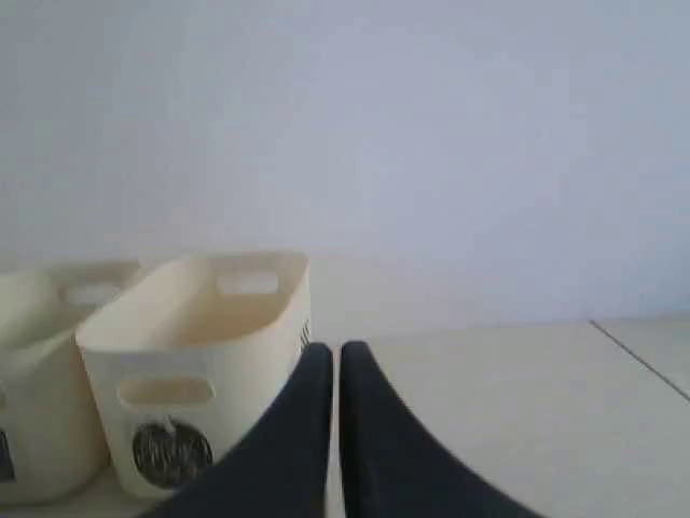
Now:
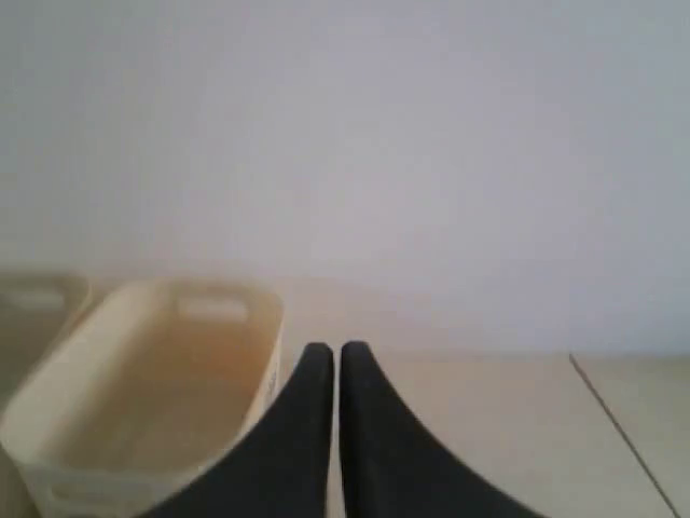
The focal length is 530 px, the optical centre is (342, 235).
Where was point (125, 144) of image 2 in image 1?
[171, 142]
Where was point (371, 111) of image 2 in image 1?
[366, 92]
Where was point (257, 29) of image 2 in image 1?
[270, 36]
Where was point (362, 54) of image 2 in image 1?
[354, 46]
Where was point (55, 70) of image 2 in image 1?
[117, 85]
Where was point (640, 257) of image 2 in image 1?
[627, 205]
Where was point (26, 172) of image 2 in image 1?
[92, 175]
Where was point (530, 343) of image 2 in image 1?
[546, 307]
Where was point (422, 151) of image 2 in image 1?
[413, 123]
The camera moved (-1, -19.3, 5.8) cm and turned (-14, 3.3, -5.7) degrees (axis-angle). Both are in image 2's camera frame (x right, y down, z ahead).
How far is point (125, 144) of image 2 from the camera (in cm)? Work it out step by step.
Same point in image 1: (171, 142)
Lens distortion: small
With the camera's turn undone = (171, 142) rotated by (14, -3.3, 5.7) degrees = (139, -25)
Parallax in y = -25 − 144 = -169 px
Pixels from centre = -25 − 235 = -260 px
Depth = (focal length × move down − pixels from centre × move ahead) ÷ parallax = (530 × (-19.3) − (-260) × 5.8) ÷ (-169) = (-10229 − (-1508)) ÷ (-169) = -8721 ÷ (-169) = 51.6 cm
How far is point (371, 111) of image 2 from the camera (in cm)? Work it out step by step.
Same point in image 1: (366, 92)
Lens distortion: small
With the camera's turn undone = (366, 92) rotated by (14, -3.3, 5.7) degrees = (359, -57)
Parallax in y = -57 − 111 = -168 px
Pixels from centre = -57 − 235 = -292 px
Depth = (focal length × move down − pixels from centre × move ahead) ÷ parallax = (530 × (-19.3) − (-292) × 5.8) ÷ (-168) = (-10229 − (-1693.6)) ÷ (-168) = -8535.4 ÷ (-168) = 50.8 cm
